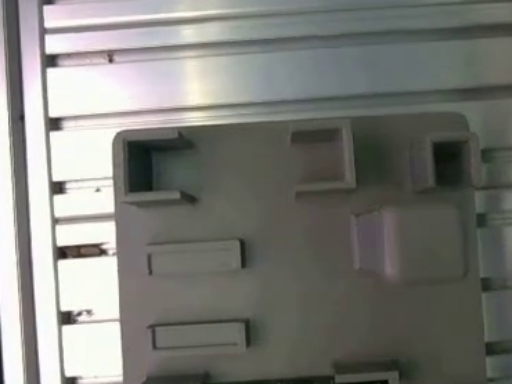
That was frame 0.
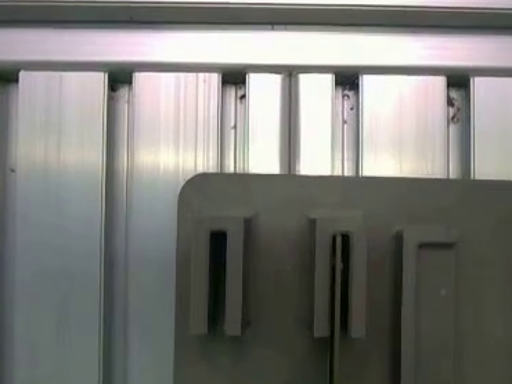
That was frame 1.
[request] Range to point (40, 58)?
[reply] 19.8 cm.
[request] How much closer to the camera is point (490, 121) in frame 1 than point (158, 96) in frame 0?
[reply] 15.6 cm.
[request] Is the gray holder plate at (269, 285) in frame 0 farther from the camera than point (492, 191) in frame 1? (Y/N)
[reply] Y.
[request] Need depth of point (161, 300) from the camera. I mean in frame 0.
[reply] 32.8 cm.
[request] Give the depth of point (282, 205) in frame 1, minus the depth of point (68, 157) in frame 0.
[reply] -16.3 cm.
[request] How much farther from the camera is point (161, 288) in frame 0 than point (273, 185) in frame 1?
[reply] 14.4 cm.
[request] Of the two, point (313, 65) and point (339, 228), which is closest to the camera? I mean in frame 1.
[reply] Point (339, 228).
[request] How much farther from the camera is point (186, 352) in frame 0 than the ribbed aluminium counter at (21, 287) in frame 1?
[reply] 12.3 cm.
